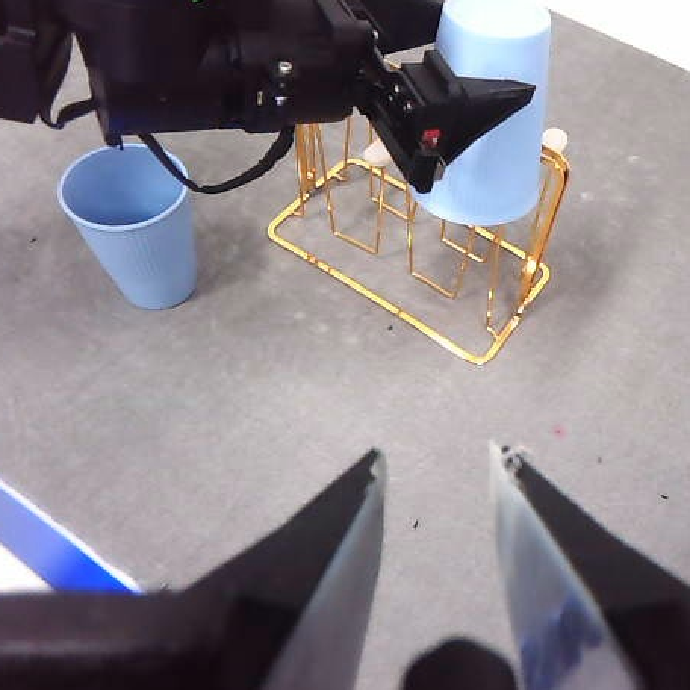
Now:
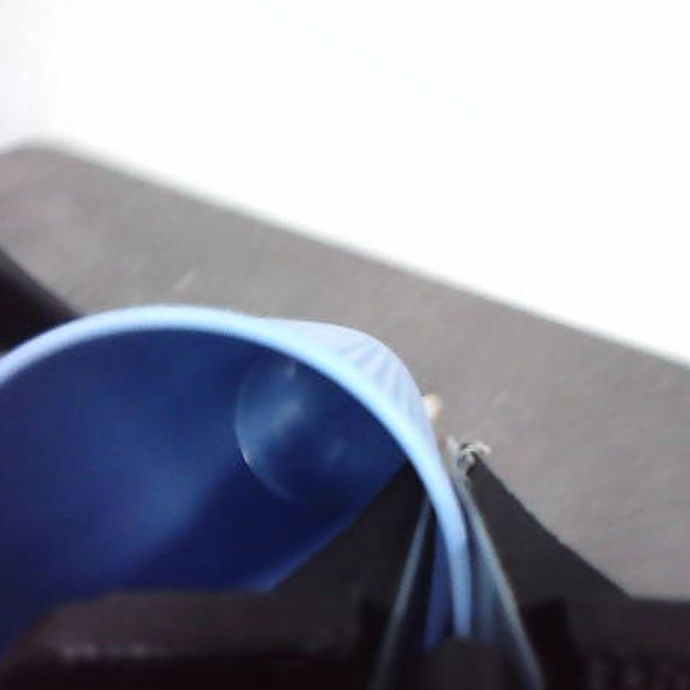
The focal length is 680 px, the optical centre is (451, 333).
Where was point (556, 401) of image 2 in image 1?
[687, 166]
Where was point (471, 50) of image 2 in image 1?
out of view
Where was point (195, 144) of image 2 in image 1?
out of view
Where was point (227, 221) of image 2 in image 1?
out of view
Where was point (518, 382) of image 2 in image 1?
[647, 141]
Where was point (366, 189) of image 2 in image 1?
out of view
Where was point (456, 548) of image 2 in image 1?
moved
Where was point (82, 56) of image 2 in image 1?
out of view
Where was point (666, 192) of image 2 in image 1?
out of view
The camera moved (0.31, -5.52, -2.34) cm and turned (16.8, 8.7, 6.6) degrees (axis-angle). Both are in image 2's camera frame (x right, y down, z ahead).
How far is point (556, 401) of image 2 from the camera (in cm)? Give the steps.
Same point in image 1: (687, 166)
Lens distortion: small
Without the rotation = (687, 166) rotated by (-16.8, -8.7, -6.6) degrees = (562, 353)
Disparity in y = 353 - 401 = -48 px
Pixels from centre = 353 - 333 = 20 px
Depth = (focal length × move down - pixels from centre × move ahead) / disparity = (680 × (-5.52) - 20 × (-2.34)) / (-48) = (-3753.6 - (-46.8)) / (-48) = -3706.8 / (-48) = 77.2 cm
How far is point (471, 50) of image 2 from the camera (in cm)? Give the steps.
Same point in image 1: out of view, so can't triangulate
Depth by eye ≈ 77.1 cm
